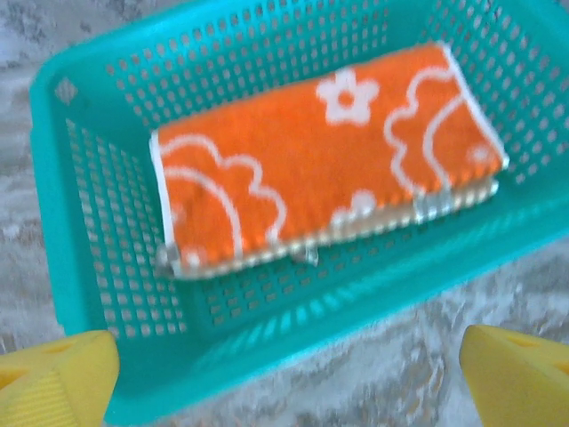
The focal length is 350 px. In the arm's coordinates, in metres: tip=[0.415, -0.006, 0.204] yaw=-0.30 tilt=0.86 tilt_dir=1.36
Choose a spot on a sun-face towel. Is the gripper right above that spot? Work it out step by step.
Sun-face towel: at (354, 151)
Where the gripper would land: (305, 354)
Offset right in the image ≈ 0.039 m
Offset up in the image ≈ 0.144 m
Image right, in the arm's axes = (cos(yaw), sin(yaw)) = (cos(-0.30), sin(-0.30)) = (0.955, -0.296)
Image up, in the arm's axes = (-sin(yaw), cos(yaw)) = (0.296, 0.955)
Move = offset right × image right + offset up × image up = 0.039 × (0.955, -0.296) + 0.144 × (0.296, 0.955) = (0.080, 0.126) m
Target = tip + move = (0.415, -0.006) + (0.080, 0.126) = (0.495, 0.120) m
Length of the move = √(0.080² + 0.126²) = 0.149 m
Lined up (within 0.02 m)? 0.149 ≥ 0.02, so no
